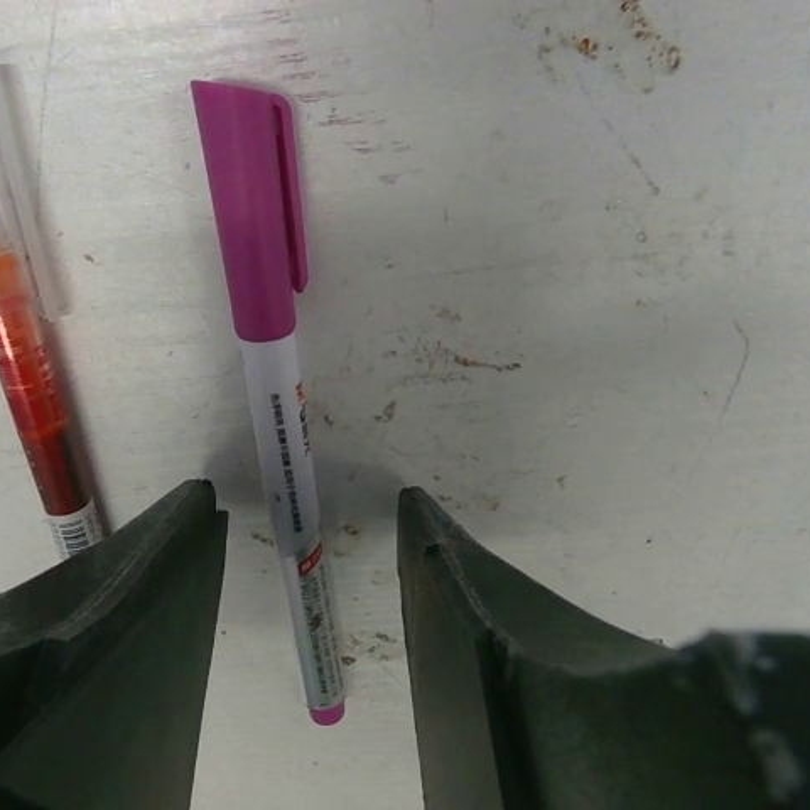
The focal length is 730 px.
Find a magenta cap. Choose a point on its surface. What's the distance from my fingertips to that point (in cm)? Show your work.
Where the fingertips would meet: at (304, 497), depth ≈ 14.9 cm
Magenta cap: at (255, 228), depth ≈ 11.8 cm
Forward = object depth - fingertip depth = 11.8 - 14.9 = -3.1 cm
Right of the fingertips ≈ -0.7 cm
Down from the fingertips ≈ -4.7 cm
Distance = √(forward² + right² + down²) = √((-3.1)² + (-0.7)² + (-4.7)²) = 5.7 cm
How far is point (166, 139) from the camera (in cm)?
12.1
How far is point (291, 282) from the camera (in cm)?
12.9
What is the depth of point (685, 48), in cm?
10.9
